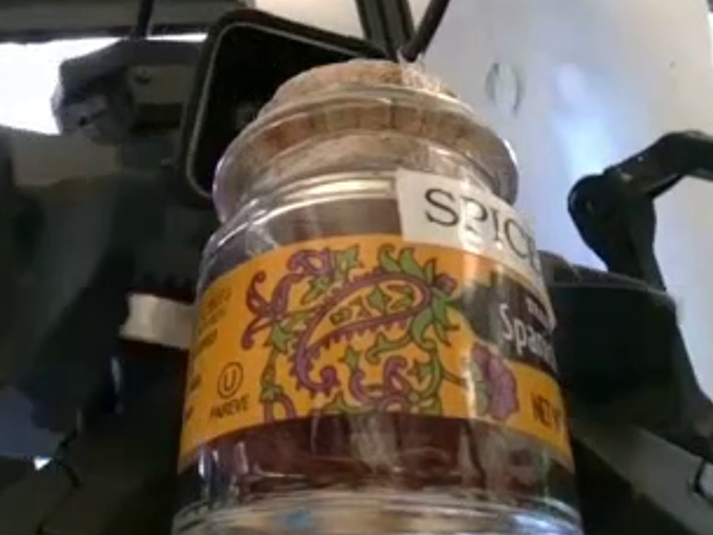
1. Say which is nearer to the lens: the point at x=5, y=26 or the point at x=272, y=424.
It looks like the point at x=272, y=424 is nearer.
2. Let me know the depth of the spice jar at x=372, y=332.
Maybe 74 millimeters.
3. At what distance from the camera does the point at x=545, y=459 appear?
73 millimeters from the camera.
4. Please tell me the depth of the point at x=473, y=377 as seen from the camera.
Depth: 73 millimeters.
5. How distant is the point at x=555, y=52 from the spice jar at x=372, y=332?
They're about 2836 millimeters apart.
